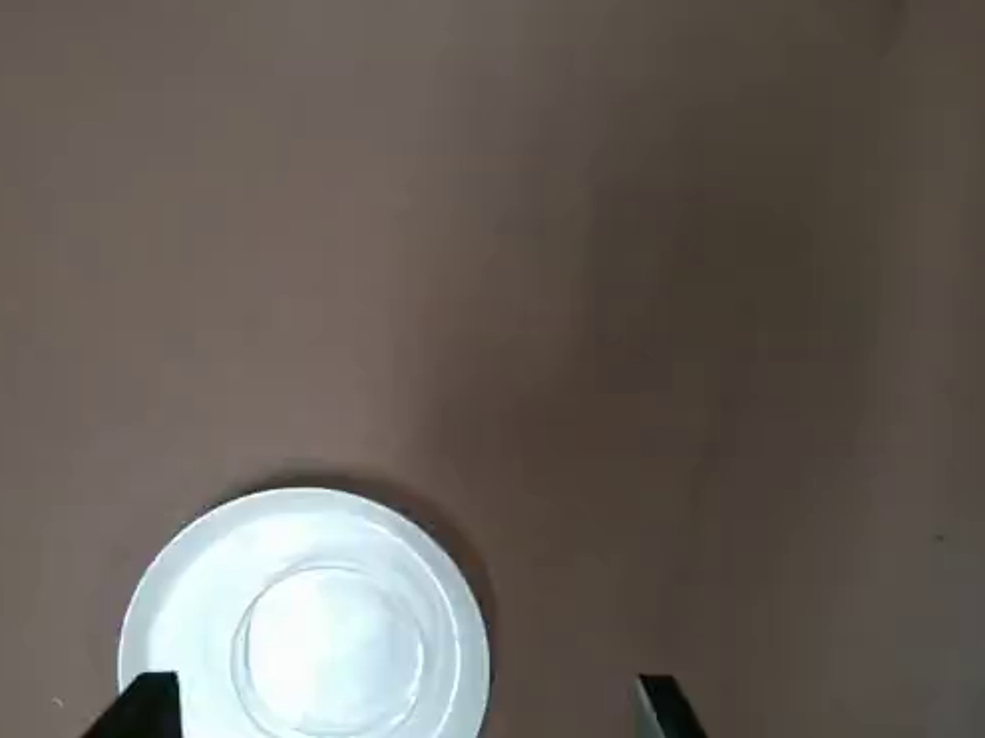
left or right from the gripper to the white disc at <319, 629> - Left
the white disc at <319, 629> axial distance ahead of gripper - 228 mm
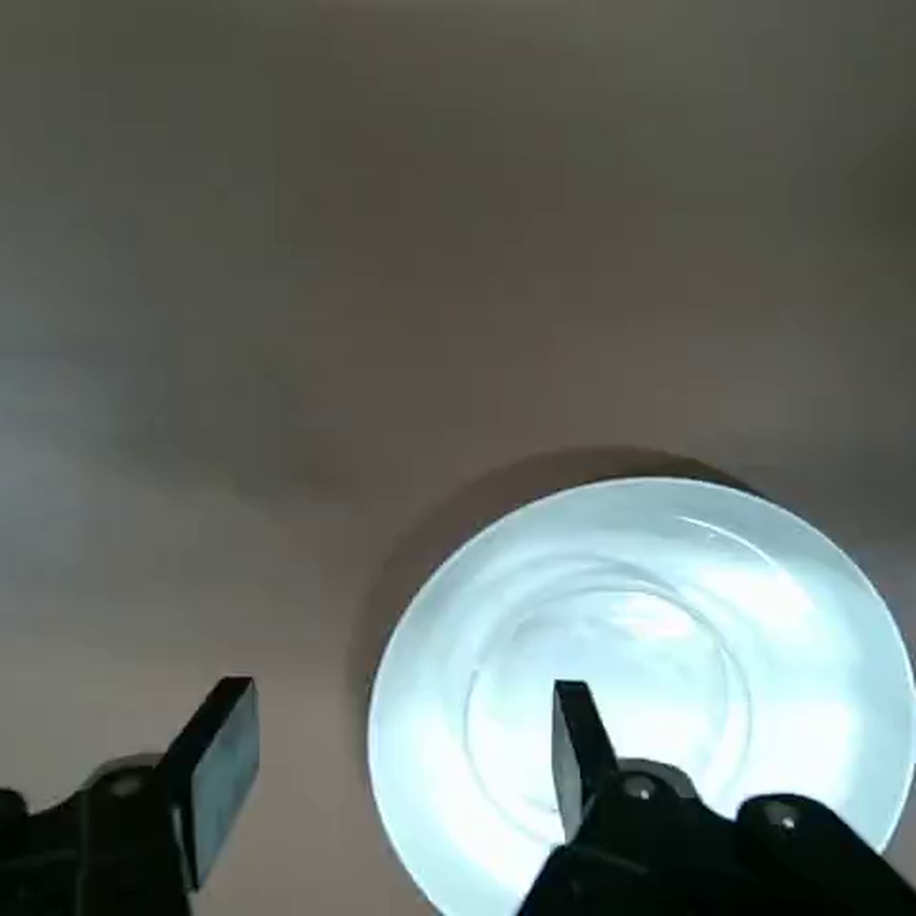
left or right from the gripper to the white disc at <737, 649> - Right
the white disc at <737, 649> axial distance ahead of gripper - 100 mm
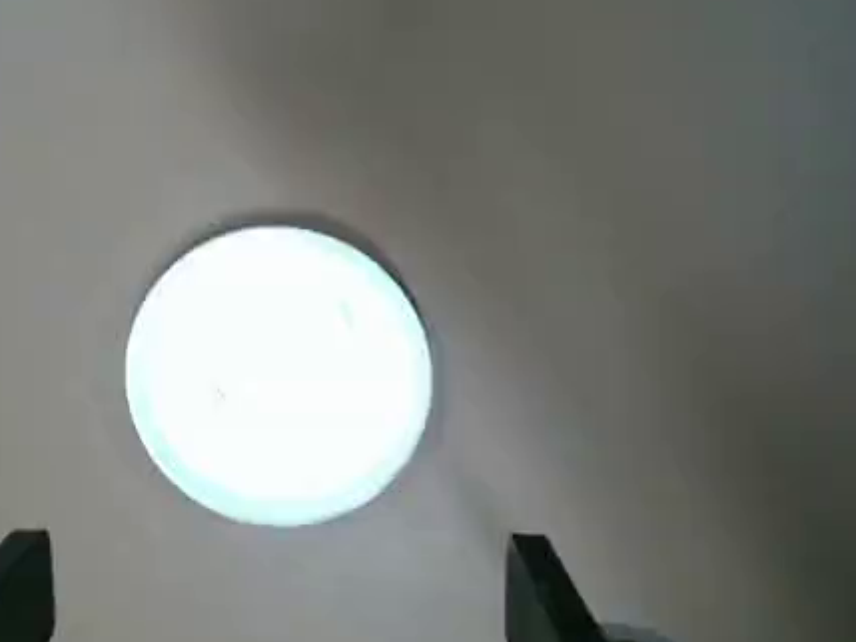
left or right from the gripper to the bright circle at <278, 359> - Left
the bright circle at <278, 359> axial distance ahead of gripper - 321 mm
